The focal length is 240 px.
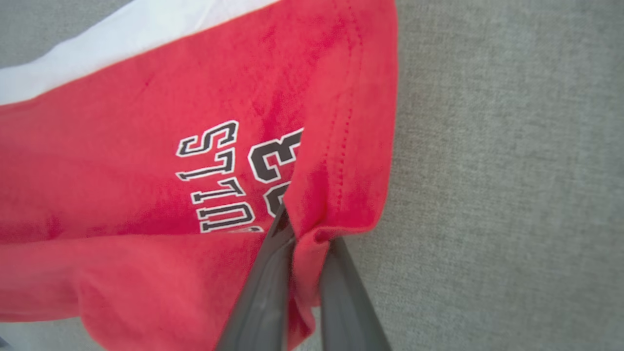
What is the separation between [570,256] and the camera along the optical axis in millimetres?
78

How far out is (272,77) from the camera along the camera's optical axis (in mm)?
101

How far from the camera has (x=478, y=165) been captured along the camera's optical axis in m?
0.09

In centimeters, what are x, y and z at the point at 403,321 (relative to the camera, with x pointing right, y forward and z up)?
(3.6, 9.2, -5.8)

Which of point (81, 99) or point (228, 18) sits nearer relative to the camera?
point (228, 18)

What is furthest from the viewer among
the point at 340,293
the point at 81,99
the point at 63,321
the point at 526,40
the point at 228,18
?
the point at 63,321

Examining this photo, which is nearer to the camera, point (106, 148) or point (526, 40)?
point (526, 40)

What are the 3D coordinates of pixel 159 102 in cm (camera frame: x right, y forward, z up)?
(-7.3, 11.4, 3.5)

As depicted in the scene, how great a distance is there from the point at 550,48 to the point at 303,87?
9.0cm

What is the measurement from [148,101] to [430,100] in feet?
0.42

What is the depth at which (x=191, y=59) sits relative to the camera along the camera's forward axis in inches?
4.32

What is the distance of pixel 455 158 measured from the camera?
0.09 m

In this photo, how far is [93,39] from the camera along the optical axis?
12.9 centimetres

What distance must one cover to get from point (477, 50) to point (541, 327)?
103 mm

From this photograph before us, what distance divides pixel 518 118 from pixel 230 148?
0.11m

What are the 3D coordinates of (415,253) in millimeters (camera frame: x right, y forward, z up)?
(40, 90, -30)

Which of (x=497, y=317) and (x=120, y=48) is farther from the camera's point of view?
(x=120, y=48)

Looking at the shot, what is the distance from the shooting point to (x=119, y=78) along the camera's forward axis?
121 millimetres

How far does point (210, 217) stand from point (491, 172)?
0.379 ft

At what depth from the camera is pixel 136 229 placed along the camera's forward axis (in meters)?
0.12

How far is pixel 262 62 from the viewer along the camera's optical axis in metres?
0.10

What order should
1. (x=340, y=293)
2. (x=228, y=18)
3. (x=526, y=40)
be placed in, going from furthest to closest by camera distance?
1. (x=228, y=18)
2. (x=526, y=40)
3. (x=340, y=293)

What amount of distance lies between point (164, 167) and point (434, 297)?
0.425ft
